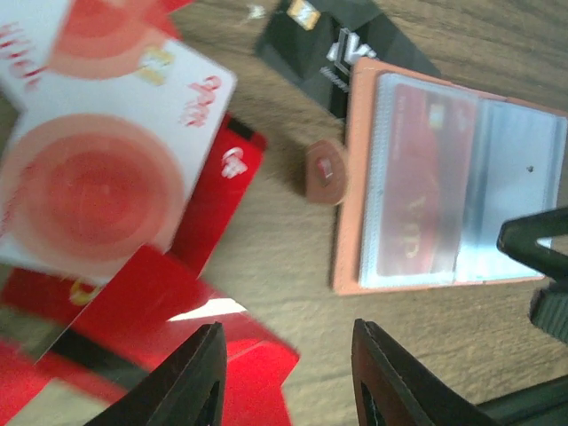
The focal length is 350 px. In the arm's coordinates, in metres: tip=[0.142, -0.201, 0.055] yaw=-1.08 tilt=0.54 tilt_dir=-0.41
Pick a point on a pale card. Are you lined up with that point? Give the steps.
Pale card: pixel (98, 177)
Where the gripper would land: (237, 290)
Gap right in the picture ≈ -0.047 m
Gap up in the picture ≈ 0.046 m
Picture right, in the arm's axes = (cos(yaw), sin(yaw)) = (cos(-1.08), sin(-1.08)) = (0.471, -0.882)
Picture up, in the arm's axes = (-sin(yaw), cos(yaw)) = (0.882, 0.471)
Move = gap right × picture right + gap up × picture up = -0.047 × (0.471, -0.882) + 0.046 × (0.882, 0.471) = (0.018, 0.063) m
Target = tip + move = (0.142, -0.201) + (0.018, 0.063) = (0.160, -0.138) m
Distance to move = √(0.018² + 0.063²) = 0.066 m
Lined up (within 0.02 m)? 0.066 ≥ 0.02, so no
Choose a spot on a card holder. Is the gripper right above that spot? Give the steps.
Card holder: pixel (444, 186)
Where the gripper would land: (237, 290)
Gap right in the picture ≈ 0.102 m
Gap up in the picture ≈ 0.040 m
Picture right, in the arm's axes = (cos(yaw), sin(yaw)) = (cos(-1.08), sin(-1.08)) = (0.471, -0.882)
Picture up, in the arm's axes = (-sin(yaw), cos(yaw)) = (0.882, 0.471)
Move = gap right × picture right + gap up × picture up = 0.102 × (0.471, -0.882) + 0.040 × (0.882, 0.471) = (0.083, -0.071) m
Target = tip + move = (0.142, -0.201) + (0.083, -0.071) = (0.225, -0.272) m
Distance to move = √(0.083² + (-0.071)²) = 0.109 m
Lined up (within 0.02 m)? 0.109 ≥ 0.02, so no
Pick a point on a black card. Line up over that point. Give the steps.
Black card: pixel (337, 44)
Where the gripper would land: (237, 290)
Gap right in the picture ≈ 0.046 m
Gap up in the picture ≈ 0.101 m
Picture right, in the arm's axes = (cos(yaw), sin(yaw)) = (cos(-1.08), sin(-1.08)) = (0.471, -0.882)
Picture up, in the arm's axes = (-sin(yaw), cos(yaw)) = (0.882, 0.471)
Move = gap right × picture right + gap up × picture up = 0.046 × (0.471, -0.882) + 0.101 × (0.882, 0.471) = (0.111, 0.007) m
Target = tip + move = (0.142, -0.201) + (0.111, 0.007) = (0.253, -0.194) m
Distance to move = √(0.111² + 0.007²) = 0.111 m
Lined up to begin with (within 0.02 m)? 0.111 ≥ 0.02, so no
